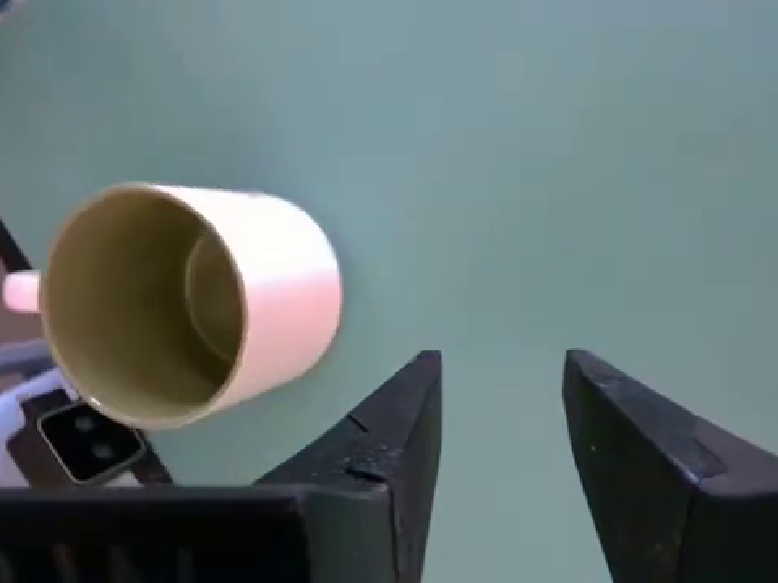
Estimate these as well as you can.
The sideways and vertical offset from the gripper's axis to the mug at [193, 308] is 0.162 m left and 0.053 m down.
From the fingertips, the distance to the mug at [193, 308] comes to 0.240 m.
